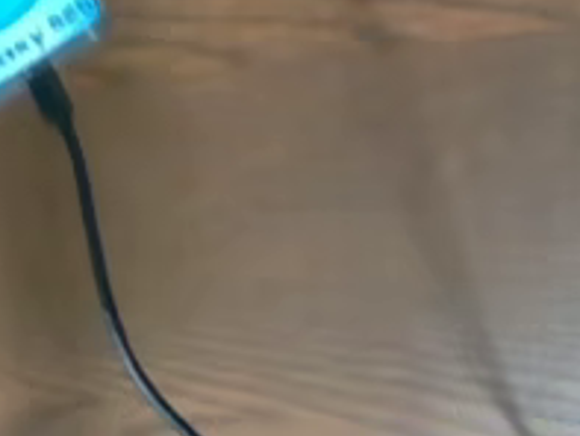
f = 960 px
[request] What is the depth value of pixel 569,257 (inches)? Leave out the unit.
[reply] 15.5
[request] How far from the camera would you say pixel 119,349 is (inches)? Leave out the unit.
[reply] 21.6
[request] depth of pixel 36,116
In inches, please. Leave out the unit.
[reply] 23.2
